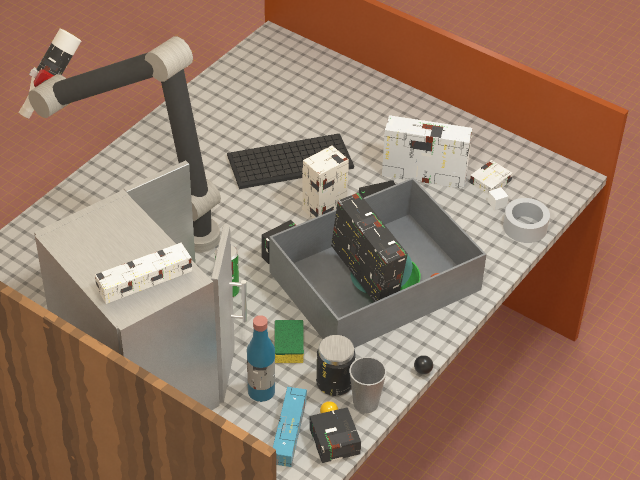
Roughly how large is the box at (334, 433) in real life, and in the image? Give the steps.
Actual size ≈ 10.4 cm
Endpoints: (329, 411), (340, 458)
Size in pixels = sqrt((340 - 329)^2 + (458 - 411)^2) = 48 px
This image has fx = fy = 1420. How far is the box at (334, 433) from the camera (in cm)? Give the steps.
Depth = focal length * actual size / size in pixels = 1420 * 10.4 / 48 = 307.7 cm
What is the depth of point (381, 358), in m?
3.188
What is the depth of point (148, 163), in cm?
363.2
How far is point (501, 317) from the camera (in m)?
4.135
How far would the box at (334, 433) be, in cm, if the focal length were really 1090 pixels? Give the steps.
Depth = focal length * actual size / size in pixels = 1090 * 10.4 / 48 = 236.2 cm
